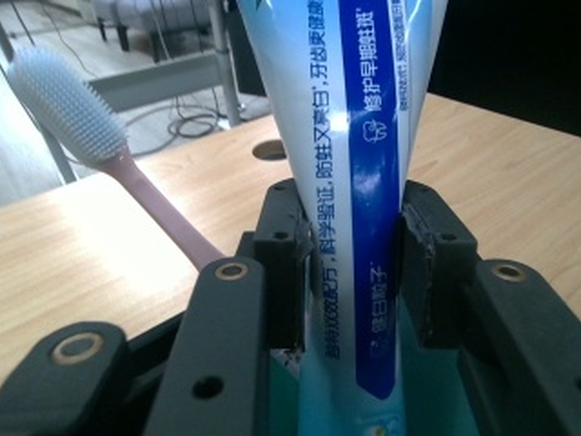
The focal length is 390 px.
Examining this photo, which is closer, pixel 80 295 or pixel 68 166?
pixel 80 295

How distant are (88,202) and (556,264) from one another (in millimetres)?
376

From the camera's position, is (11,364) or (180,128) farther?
(180,128)

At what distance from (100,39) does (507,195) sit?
363.5cm

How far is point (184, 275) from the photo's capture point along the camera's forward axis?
0.275 meters

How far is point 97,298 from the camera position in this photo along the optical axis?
0.863ft

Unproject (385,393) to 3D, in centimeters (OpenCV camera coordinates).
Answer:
(2.3, 4.2, 9.1)

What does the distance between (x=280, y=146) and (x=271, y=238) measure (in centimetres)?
36.3

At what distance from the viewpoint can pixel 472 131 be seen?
0.421m

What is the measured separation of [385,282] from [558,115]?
0.633 meters

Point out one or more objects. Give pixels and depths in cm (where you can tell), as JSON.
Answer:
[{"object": "toothbrush", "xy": [109, 153]}, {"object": "toothpaste tube", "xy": [356, 182], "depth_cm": 9.1}]

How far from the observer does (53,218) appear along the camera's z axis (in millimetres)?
342

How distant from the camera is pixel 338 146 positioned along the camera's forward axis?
0.092 m

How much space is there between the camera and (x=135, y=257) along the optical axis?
11.58 inches

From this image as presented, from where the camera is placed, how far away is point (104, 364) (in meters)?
0.057

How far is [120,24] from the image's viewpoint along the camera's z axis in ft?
8.274

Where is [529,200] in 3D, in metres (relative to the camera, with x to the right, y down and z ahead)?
(0.199, -0.014, 0.311)

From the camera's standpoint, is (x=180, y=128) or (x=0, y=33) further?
(x=180, y=128)
